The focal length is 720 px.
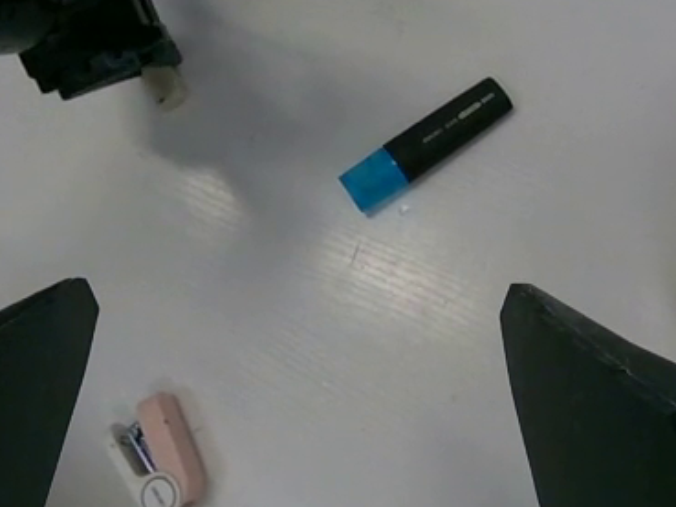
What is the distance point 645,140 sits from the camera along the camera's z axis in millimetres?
385

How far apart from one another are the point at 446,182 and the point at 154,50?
17.9 centimetres

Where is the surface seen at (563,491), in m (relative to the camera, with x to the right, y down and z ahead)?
(0.035, 0.037, 0.115)

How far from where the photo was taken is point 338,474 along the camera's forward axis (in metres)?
0.400

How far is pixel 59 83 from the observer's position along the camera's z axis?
1.278ft

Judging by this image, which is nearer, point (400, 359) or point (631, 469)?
point (631, 469)

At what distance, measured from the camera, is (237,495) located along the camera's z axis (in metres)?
0.413

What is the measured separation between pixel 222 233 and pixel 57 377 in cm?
31.5

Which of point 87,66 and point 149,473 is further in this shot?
point 149,473

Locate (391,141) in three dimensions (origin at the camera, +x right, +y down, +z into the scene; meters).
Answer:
(0.030, -0.064, 0.410)

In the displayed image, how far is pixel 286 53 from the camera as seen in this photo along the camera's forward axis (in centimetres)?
45.2

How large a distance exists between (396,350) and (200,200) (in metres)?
0.155

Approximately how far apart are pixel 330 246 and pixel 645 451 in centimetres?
34.1

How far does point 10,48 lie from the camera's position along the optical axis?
30.3 cm

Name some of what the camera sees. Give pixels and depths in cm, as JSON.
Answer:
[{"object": "blue-ended black marker", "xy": [425, 143], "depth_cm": 40.2}]

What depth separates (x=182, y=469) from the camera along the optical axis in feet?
1.329

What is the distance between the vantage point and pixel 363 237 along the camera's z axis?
0.418 meters

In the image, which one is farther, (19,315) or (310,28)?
(310,28)
